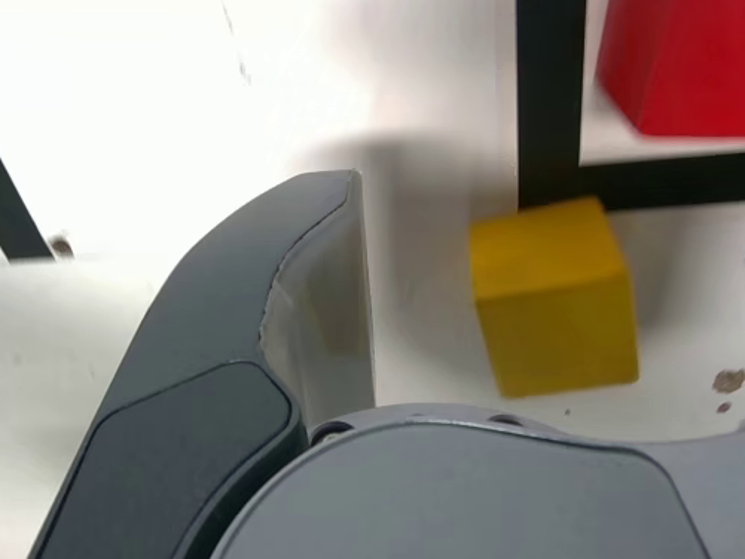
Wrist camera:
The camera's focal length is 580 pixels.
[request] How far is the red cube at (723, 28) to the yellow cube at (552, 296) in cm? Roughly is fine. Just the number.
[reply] 7
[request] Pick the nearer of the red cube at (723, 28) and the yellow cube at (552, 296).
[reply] red cube
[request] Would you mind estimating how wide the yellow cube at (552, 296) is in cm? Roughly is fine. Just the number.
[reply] 4
